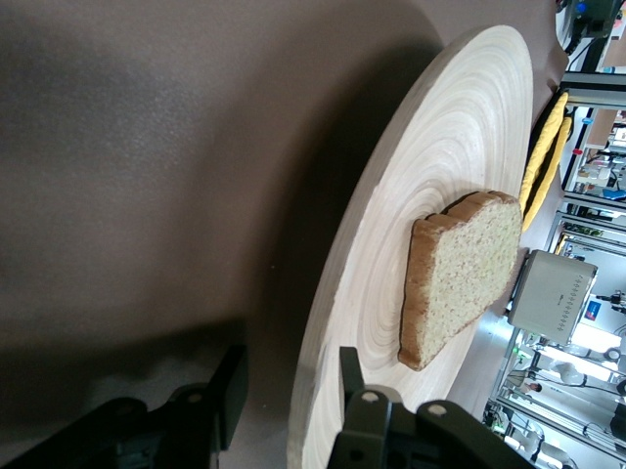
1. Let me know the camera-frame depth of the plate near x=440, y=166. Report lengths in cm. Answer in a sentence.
The z-distance from the camera to the plate near x=440, y=166 is 24.0 cm.
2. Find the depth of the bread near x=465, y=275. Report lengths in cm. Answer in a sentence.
The bread near x=465, y=275 lies at roughly 29.0 cm from the camera.
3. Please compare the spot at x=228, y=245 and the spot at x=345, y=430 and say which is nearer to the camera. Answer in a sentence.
Comparing how far the spot at x=228, y=245 and the spot at x=345, y=430 are from the camera, the nearer is the spot at x=345, y=430.
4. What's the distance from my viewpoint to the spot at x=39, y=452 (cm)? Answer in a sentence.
The spot at x=39, y=452 appears at a camera distance of 9.1 cm.
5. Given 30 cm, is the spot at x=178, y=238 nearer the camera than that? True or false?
True.
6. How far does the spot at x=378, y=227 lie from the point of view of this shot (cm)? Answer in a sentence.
The picture puts the spot at x=378, y=227 at a depth of 18.8 cm.
